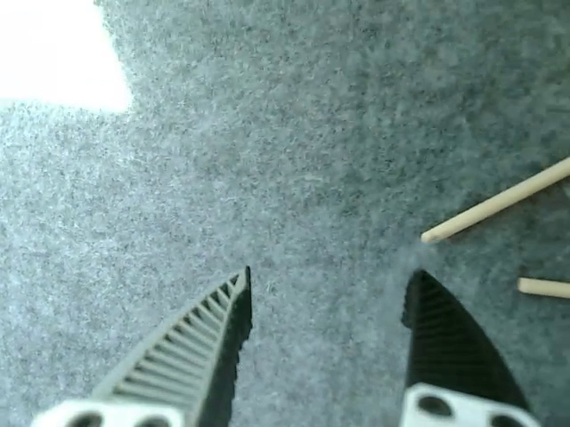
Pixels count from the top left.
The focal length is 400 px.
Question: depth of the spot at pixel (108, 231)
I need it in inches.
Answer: 7.9

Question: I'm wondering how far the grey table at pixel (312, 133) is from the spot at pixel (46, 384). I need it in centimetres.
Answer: 19.7

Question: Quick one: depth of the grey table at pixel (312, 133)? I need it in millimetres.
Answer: 172

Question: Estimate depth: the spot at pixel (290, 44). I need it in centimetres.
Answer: 17.0

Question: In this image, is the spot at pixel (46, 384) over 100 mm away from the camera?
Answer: Yes

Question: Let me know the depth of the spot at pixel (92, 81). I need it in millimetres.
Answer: 195

